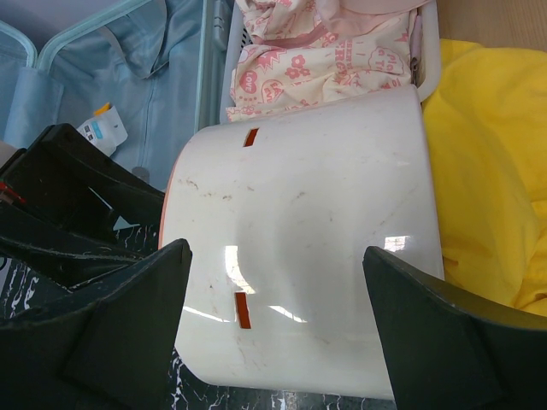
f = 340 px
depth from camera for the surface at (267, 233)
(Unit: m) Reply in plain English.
From the lens, the surface at (267, 233) is about 0.191 m away.

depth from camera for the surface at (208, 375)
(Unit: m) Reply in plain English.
From the lens, the surface at (208, 375) is about 0.225 m away.

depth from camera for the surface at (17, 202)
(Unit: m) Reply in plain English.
From the lens, the surface at (17, 202) is about 0.220 m away.

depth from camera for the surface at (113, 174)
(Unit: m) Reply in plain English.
From the lens, the surface at (113, 174) is about 0.254 m away.

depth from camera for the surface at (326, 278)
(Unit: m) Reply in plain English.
From the lens, the surface at (326, 278) is about 0.174 m away.

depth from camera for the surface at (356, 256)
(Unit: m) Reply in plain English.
From the lens, the surface at (356, 256) is about 0.169 m away.

